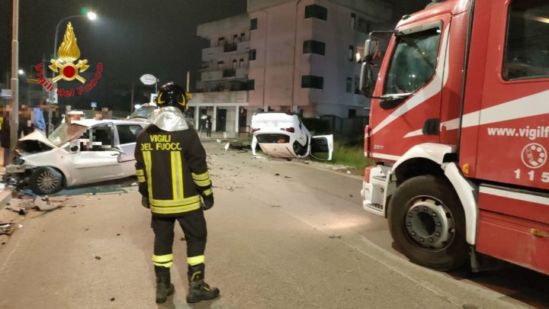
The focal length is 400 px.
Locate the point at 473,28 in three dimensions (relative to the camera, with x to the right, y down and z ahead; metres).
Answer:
(2.02, -1.28, 4.05)

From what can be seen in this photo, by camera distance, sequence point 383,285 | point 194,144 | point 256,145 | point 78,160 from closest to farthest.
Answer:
point 194,144 < point 383,285 < point 78,160 < point 256,145

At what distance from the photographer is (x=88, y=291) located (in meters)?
3.82

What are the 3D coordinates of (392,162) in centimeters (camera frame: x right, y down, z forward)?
(155, 10, 523)

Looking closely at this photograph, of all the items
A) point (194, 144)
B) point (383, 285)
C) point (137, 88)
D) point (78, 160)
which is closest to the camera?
point (194, 144)

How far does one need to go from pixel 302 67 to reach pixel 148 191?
36.3 m

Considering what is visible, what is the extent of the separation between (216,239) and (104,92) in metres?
75.1

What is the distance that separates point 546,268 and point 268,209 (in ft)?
15.8

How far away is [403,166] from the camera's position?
487 centimetres

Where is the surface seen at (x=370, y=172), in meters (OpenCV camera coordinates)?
(1.34, 0.24, 5.52)

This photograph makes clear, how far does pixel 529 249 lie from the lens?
3.47 meters

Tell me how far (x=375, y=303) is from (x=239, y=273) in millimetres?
1471

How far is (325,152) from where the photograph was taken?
16.7 metres

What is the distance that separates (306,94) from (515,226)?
3479 cm

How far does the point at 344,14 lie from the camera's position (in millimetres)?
40156

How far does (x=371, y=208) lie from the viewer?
5.37 meters

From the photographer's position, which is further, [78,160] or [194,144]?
[78,160]

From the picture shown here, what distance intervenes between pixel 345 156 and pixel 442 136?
11.7 m

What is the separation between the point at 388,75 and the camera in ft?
17.3

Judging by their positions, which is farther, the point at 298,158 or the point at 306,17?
the point at 306,17

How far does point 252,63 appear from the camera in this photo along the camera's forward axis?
4384 centimetres

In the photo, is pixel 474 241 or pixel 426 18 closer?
pixel 474 241

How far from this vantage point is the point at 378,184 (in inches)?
212
